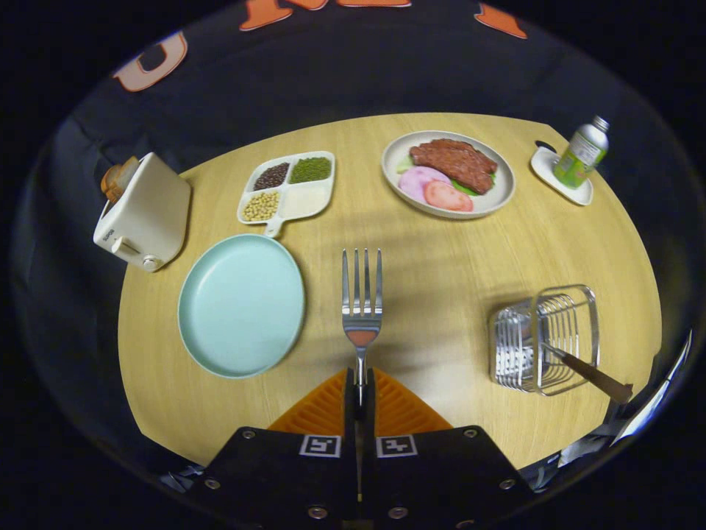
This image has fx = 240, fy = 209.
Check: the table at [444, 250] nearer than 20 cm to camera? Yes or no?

no

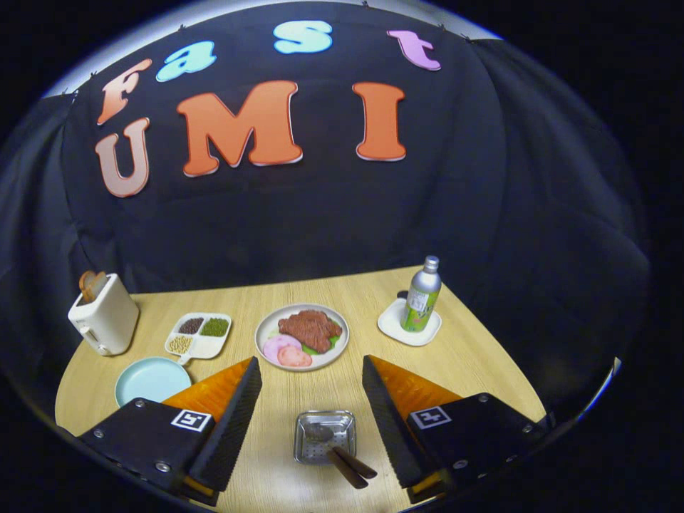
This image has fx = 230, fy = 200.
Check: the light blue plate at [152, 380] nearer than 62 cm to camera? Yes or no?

yes

